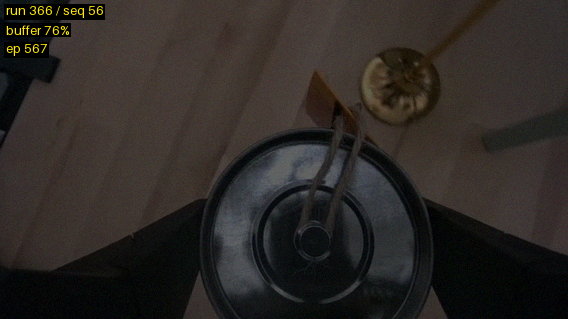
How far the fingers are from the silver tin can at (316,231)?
1.8 centimeters
